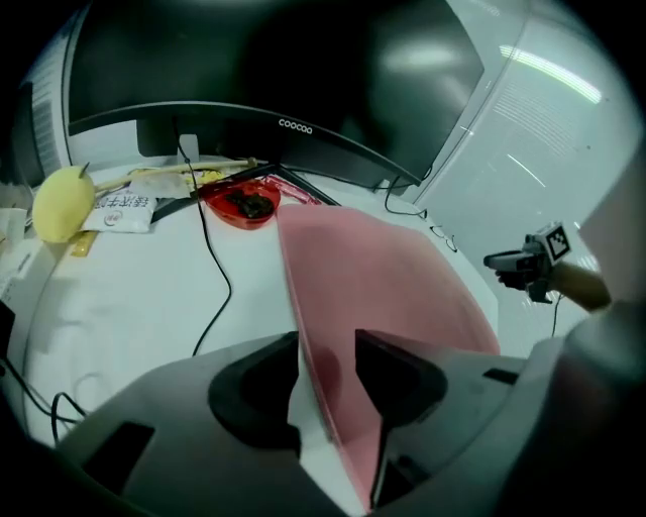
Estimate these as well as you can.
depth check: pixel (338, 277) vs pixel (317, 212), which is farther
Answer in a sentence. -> Pixel (317, 212) is farther.
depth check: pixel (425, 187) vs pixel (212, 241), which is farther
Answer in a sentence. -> Pixel (425, 187) is farther.
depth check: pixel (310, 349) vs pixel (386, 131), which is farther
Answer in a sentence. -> Pixel (386, 131) is farther.
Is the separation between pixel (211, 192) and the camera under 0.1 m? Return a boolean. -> False
